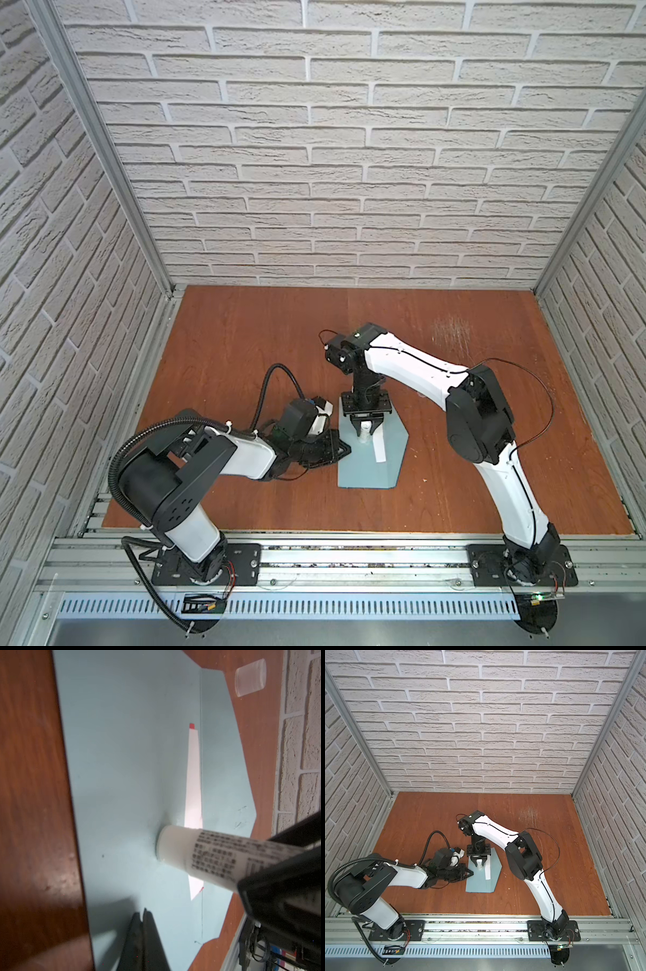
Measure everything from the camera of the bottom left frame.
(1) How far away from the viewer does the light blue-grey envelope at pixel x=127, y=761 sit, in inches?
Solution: Approximately 3.3 in.
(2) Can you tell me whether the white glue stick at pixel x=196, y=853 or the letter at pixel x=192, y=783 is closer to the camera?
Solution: It looks like the white glue stick is nearer.
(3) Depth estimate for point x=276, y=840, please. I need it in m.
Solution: 0.088 m or so.
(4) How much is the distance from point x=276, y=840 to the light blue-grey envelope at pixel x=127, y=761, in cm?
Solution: The distance is about 7.6 cm.
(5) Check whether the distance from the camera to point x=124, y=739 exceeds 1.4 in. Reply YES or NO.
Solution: YES
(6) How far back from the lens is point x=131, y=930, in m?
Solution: Close to 0.076 m.
